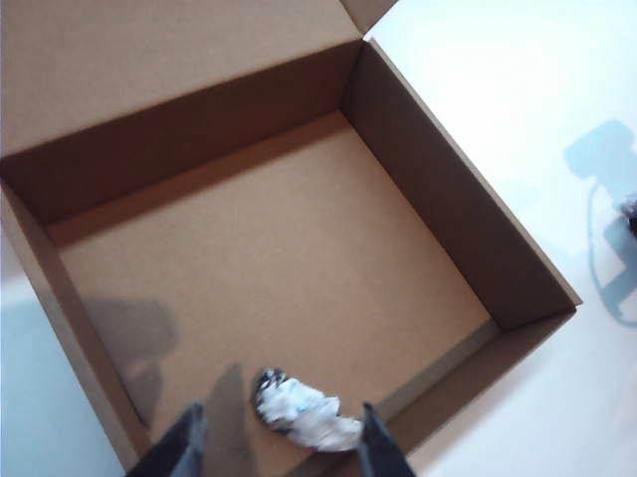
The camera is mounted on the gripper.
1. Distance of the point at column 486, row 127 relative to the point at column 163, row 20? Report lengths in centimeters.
Looks like 23.2 centimeters.
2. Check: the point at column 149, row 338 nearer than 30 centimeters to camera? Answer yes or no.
yes
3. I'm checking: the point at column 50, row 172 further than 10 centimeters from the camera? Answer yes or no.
yes
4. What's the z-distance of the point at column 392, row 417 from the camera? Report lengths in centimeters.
Roughly 23.9 centimeters from the viewpoint.
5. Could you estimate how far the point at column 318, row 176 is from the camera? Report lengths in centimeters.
28.8 centimeters.
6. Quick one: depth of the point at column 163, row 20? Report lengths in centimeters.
Approximately 22.7 centimeters.
